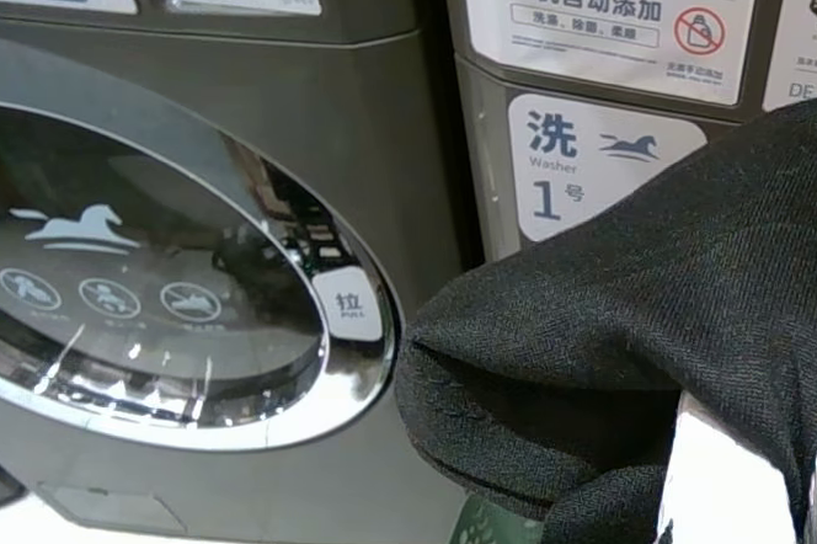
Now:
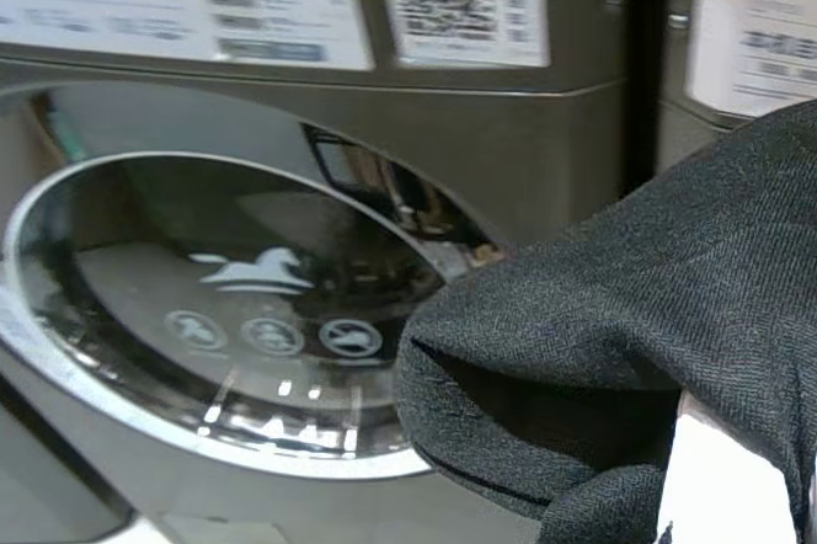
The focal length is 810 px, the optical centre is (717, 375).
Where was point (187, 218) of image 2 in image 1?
[0, 170]
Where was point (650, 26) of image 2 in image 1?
out of view
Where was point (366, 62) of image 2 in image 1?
[129, 4]
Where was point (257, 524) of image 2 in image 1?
[140, 496]
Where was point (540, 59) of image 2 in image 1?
[314, 7]
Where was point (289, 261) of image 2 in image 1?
[112, 219]
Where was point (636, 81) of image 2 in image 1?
[436, 36]
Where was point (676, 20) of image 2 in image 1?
out of view
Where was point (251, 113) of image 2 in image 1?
[28, 57]
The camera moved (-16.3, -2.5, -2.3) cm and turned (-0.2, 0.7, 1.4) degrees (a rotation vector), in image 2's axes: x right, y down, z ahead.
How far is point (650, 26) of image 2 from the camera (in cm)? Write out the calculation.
Same point in image 1: out of view, so can't triangulate
Depth ~ 58.9 cm
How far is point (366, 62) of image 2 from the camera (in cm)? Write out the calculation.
Same point in image 1: (129, 4)
Lens distortion: small
Without the rotation = (129, 4) rotated by (0.2, -0.7, -1.4) degrees = (104, 12)
Shift in x = 104 - 366 = -262 px
Pixels from centre = 104 - 717 = -613 px
Depth = (focal length * move right - pixels from centre * move ahead) / shift = (810 * (-16.3) - (-613) * (-2.3)) / (-262) = (-13203 - 1409.9) / (-262) = -14612.9 / (-262) = 55.8 cm
